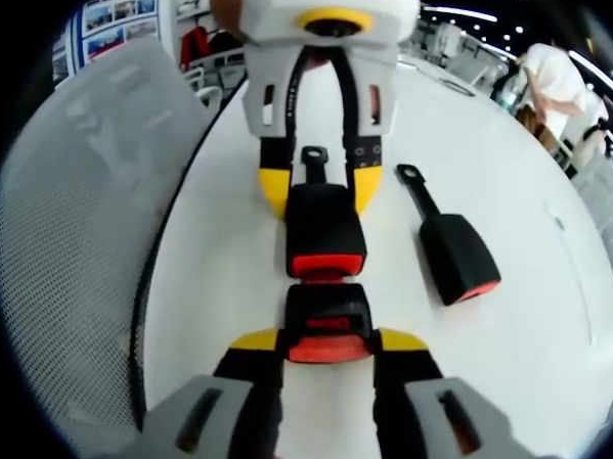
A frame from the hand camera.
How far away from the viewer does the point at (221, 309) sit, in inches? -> It's roughly 5.3 inches from the lens.
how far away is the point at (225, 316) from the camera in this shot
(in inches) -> Roughly 5.2 inches from the viewpoint.
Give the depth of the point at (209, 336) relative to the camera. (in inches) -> Estimated at 4.8 inches.
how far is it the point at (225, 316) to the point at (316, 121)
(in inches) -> 10.4 inches or so.
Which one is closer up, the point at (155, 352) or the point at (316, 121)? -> The point at (155, 352) sits closer.
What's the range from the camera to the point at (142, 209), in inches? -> About 6.3 inches from the camera.
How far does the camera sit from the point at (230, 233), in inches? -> Depth: 6.7 inches.
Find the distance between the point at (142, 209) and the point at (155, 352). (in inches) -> Somewhere around 5.0 inches.
